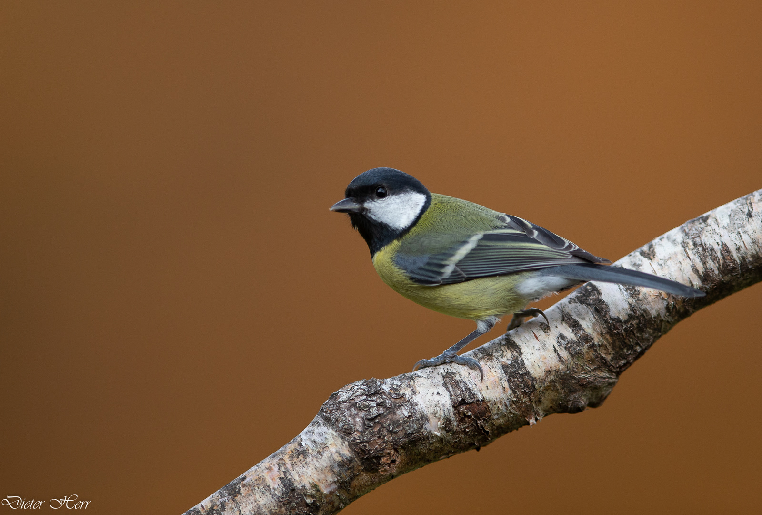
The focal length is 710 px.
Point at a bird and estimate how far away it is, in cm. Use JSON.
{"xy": [470, 256], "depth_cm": 24.4}
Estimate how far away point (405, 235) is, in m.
0.26
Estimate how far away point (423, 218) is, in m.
0.26
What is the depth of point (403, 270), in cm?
24.9
